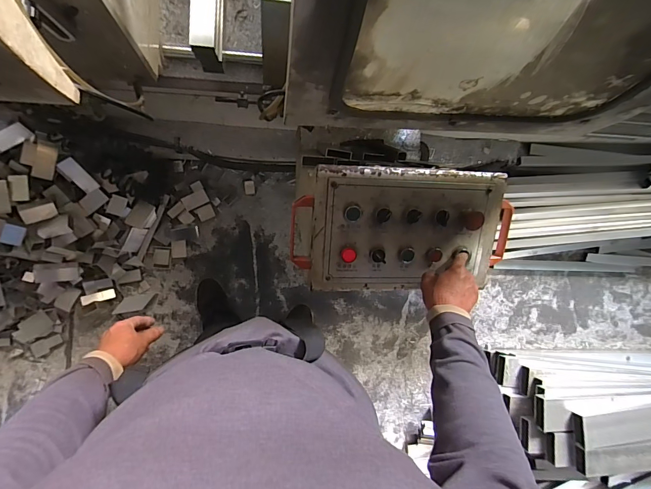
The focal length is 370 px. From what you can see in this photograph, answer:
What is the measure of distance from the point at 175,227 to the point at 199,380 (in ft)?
3.606

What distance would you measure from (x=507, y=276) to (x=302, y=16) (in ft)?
5.220

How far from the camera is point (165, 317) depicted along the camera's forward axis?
1322 mm

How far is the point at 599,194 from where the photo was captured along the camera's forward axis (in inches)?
58.26

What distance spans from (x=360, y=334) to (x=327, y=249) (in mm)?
867

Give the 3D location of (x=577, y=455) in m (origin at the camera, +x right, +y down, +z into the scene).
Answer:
(0.782, 0.654, 1.134)

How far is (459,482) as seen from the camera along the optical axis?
0.374 m

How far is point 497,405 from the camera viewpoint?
455 mm

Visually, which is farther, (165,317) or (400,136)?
(165,317)

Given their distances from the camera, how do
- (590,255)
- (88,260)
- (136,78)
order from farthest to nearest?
(590,255), (88,260), (136,78)

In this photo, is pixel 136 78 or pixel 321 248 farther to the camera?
pixel 136 78

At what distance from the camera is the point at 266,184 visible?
138.3 centimetres

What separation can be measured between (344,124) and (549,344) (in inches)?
64.01

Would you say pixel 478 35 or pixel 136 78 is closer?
pixel 478 35

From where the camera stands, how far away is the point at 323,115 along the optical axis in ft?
1.609

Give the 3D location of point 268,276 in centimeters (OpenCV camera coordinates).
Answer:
(-21.8, 12.2, 139.1)

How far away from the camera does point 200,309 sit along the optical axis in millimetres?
1326

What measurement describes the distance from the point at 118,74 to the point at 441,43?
673 millimetres

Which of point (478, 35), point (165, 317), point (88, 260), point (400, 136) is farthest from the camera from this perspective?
point (165, 317)

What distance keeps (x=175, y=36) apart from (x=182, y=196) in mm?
522

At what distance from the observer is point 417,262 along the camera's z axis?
26.82 inches

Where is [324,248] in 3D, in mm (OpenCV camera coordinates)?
(-3, 7, 654)

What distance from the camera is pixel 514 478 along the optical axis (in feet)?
1.189
